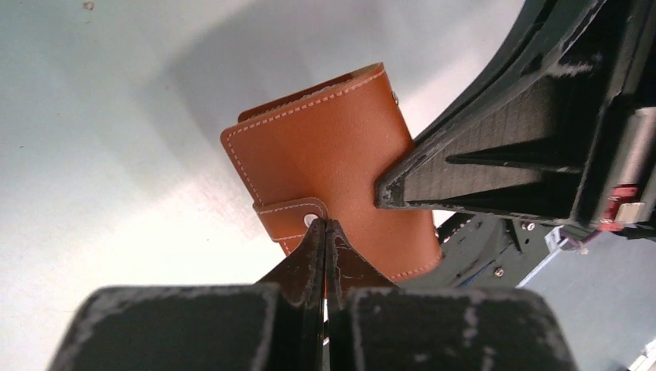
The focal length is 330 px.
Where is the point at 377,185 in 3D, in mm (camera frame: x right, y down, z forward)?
(21, 0, 147)

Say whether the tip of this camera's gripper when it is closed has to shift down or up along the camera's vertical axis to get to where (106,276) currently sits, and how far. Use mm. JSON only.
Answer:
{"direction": "down", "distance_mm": 34}

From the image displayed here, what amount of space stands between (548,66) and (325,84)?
0.08 meters

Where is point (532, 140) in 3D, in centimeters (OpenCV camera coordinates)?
(8.2, -1.9, 13.3)

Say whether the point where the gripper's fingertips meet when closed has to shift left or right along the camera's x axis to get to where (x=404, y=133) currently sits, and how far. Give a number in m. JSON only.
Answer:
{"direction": "right", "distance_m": 0.033}

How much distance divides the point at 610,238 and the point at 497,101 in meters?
0.41

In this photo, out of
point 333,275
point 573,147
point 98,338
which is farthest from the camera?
point 573,147

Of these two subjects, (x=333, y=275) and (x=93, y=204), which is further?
(x=93, y=204)

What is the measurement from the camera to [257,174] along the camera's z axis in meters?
0.15

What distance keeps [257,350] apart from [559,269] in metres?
0.45

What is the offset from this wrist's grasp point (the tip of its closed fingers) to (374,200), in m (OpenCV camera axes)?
(0.022, -0.012, 0.002)

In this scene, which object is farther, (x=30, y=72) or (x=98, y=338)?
(x=30, y=72)

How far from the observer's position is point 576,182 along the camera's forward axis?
0.13m

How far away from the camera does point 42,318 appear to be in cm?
18.2

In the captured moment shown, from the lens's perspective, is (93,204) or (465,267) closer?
(93,204)

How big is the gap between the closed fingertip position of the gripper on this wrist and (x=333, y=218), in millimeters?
6

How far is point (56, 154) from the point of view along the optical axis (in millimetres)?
164

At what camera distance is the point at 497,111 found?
0.421 ft

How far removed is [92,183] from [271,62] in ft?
0.38

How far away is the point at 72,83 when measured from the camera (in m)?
0.16

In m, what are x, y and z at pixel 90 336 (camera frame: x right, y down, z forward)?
(-0.022, 0.014, 0.031)

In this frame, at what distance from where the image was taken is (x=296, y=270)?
88 mm

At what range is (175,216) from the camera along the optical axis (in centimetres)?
19.6

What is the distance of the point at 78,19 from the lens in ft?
0.50

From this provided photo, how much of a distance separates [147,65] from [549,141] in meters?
0.19

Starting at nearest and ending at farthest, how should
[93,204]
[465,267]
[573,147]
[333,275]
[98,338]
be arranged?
[98,338], [333,275], [573,147], [93,204], [465,267]

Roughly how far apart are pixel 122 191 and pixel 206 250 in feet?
0.20
